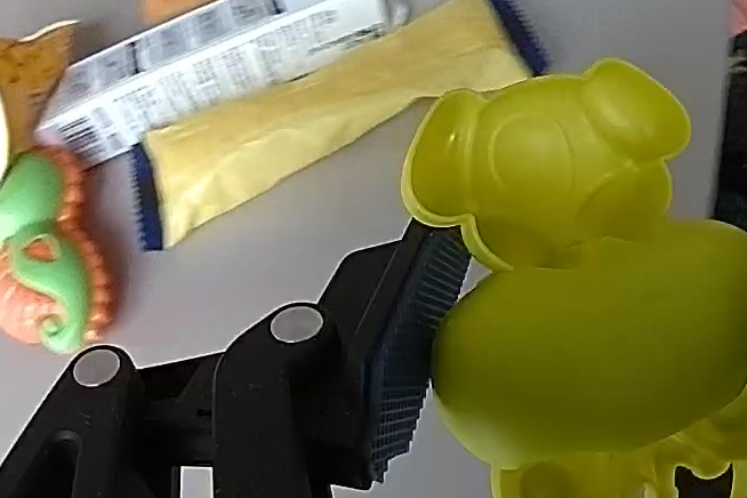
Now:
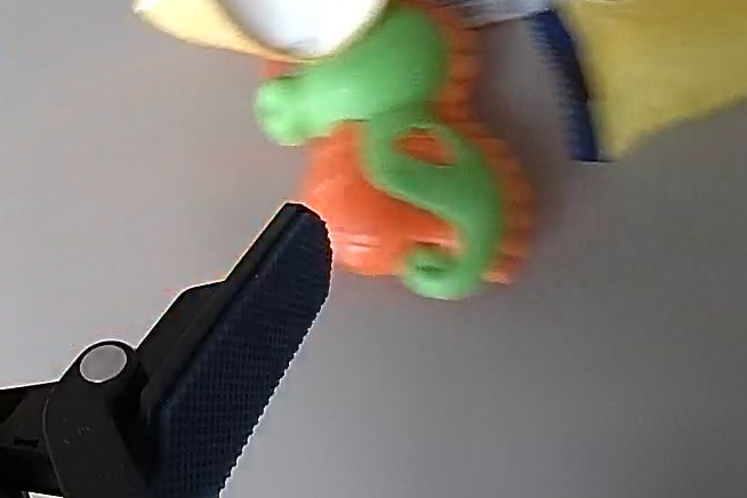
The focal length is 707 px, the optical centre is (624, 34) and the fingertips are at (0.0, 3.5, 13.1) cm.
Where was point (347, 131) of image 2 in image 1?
[6, 245]
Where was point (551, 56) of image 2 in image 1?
[135, 177]
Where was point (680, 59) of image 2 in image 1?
[205, 167]
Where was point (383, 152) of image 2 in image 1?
[18, 257]
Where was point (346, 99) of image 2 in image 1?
[3, 225]
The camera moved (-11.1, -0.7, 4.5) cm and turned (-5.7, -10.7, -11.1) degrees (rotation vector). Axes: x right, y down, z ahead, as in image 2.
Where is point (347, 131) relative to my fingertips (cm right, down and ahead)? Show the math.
Same point in image 1: (6, 245)
Lens distortion: too large to triangulate
Estimated depth ≈ 14.1 cm
Right of the camera ≈ -5.9 cm
Down from the camera ≈ 2.1 cm
From the fingertips = (right, down, depth) - fingertips = (-5.9, 2.1, 14.1) - (0.0, 3.5, 13.1) = (-5.9, -1.4, 1.0) cm
Is that point where the fingertips would close? no
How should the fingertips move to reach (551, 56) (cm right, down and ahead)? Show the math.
Same point in image 1: (135, 177)
Lens distortion: too large to triangulate
Estimated depth ≈ 17.5 cm
Right of the camera = (x - centre x) * depth / focal length = (551 - 624) * 17.5 / 707 = -1.8 cm
Down from the camera = (y - centre y) * depth / focal length = (56 - 34) * 17.5 / 707 = 0.5 cm
From the fingertips = (right, down, depth) - fingertips = (-1.8, 0.5, 17.5) - (0.0, 3.5, 13.1) = (-1.8, -3.0, 4.4) cm
Is that point where the fingertips would close? no
